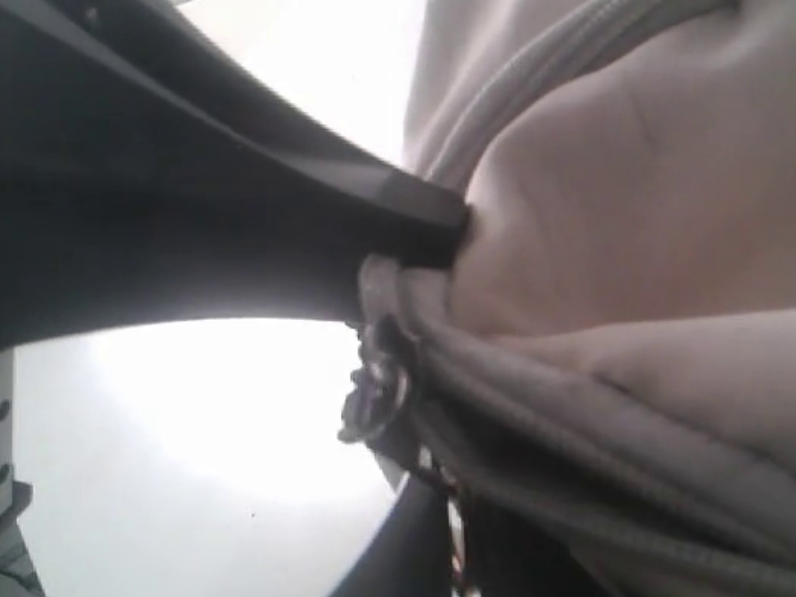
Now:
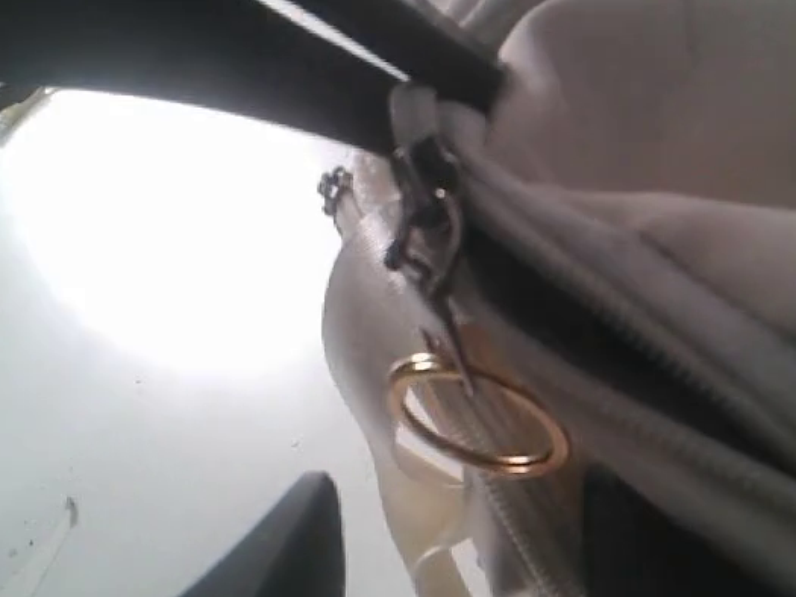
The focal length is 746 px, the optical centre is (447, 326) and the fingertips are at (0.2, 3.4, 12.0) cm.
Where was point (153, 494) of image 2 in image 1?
out of view
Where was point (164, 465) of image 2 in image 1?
[287, 593]
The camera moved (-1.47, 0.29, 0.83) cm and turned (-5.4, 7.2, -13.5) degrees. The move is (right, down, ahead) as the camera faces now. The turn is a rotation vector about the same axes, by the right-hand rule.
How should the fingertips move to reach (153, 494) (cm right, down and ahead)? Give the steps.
In image 1: out of view, so can't triangulate
Depth ≈ 33.8 cm
Right of the camera = (x − centre x) × depth / focal length = (153 − 447) × 33.8 / 746 = -13.3 cm
Down from the camera = (y − centre y) × depth / focal length = (494 − 326) × 33.8 / 746 = 7.6 cm
From the fingertips = (right, down, depth) − fingertips = (-13.3, 7.6, 33.8) − (0.2, 3.4, 12.0) = (-13.5, 4.2, 21.8) cm
Between the fingers? no
